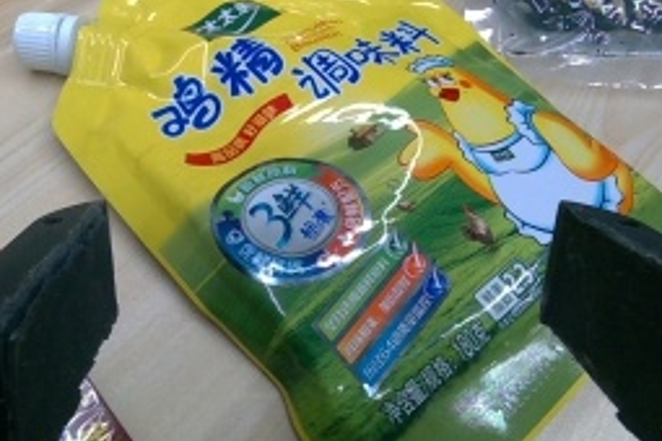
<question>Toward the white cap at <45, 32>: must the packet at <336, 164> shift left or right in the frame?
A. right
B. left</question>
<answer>B</answer>
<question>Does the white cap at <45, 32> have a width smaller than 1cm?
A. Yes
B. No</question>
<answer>B</answer>
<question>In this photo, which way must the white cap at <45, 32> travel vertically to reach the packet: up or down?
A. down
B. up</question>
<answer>A</answer>
